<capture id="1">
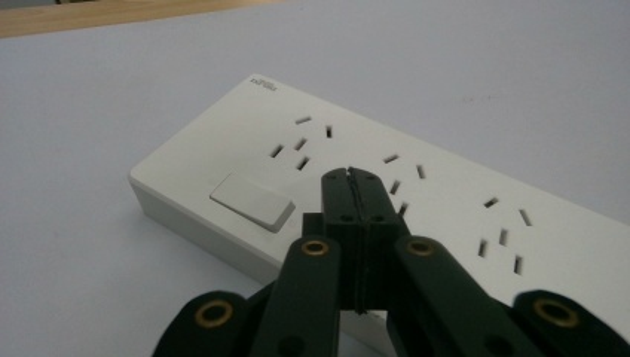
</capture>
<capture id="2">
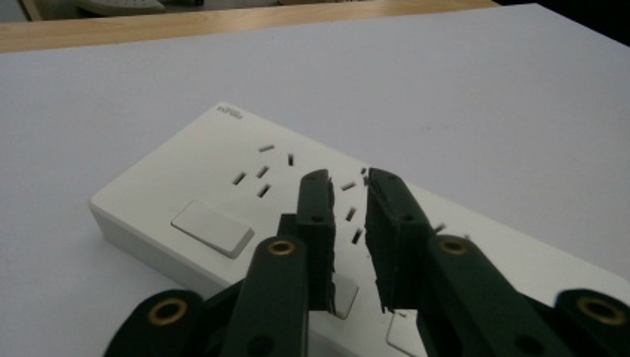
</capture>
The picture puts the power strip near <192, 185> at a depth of 0.137 m.
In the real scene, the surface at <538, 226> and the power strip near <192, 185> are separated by 0.190 m, point to point.
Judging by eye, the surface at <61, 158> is 0.167 m from the camera.
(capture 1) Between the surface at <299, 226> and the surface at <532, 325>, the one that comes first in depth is the surface at <532, 325>.
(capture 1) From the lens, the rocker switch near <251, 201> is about 0.119 m away.
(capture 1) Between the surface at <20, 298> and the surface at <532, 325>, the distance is 0.156 m.
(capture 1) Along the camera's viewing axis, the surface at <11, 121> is 0.168 m out.
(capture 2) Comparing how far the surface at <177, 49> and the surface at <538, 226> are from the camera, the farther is the surface at <177, 49>.
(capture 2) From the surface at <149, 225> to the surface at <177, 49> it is 0.186 m.
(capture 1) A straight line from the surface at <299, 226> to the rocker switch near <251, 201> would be 0.020 m long.
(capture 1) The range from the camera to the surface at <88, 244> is 0.130 m.
